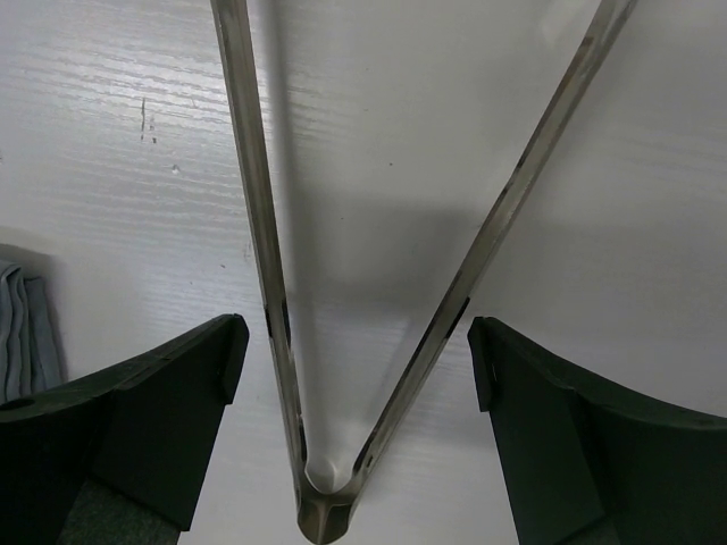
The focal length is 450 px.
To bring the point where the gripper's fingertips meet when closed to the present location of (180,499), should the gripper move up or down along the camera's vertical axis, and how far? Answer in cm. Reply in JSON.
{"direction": "down", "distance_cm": 3.7}

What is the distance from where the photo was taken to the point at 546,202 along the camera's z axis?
0.481 ft

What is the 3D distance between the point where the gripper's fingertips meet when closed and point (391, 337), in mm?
23

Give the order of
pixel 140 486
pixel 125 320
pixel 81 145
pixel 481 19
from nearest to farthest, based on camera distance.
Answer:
pixel 140 486
pixel 481 19
pixel 81 145
pixel 125 320

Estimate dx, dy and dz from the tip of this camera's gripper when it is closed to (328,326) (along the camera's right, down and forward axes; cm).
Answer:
(-1.1, 0.2, 1.9)

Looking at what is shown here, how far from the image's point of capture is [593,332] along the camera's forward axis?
161 mm

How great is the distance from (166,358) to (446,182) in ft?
0.321

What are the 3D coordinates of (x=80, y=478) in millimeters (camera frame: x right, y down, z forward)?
(-48, 34, 72)

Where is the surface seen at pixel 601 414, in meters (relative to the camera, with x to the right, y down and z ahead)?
(0.037, 0.023, 0.071)

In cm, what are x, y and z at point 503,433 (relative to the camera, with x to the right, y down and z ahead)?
(3.6, 4.5, 12.3)

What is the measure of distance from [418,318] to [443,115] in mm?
71

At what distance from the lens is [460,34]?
131 millimetres

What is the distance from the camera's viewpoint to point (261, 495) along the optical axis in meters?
0.200

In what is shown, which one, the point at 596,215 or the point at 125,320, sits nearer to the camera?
the point at 596,215

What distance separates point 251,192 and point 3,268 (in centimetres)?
9.2

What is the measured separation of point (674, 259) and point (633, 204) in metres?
0.025

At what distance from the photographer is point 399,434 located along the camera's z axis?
182 mm

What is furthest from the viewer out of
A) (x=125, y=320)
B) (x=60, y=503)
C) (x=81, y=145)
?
(x=125, y=320)

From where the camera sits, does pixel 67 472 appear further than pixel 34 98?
No

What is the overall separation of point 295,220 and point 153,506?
0.093 meters

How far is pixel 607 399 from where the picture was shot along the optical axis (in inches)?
3.13

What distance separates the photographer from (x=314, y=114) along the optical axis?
0.467 ft

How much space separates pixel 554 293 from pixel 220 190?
0.122m

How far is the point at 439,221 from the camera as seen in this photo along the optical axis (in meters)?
0.151

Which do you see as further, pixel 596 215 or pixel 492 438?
pixel 492 438

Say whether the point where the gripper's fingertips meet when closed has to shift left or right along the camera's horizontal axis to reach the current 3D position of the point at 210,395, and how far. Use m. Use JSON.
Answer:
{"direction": "left", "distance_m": 0.041}

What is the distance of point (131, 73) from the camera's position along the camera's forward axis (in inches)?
5.59
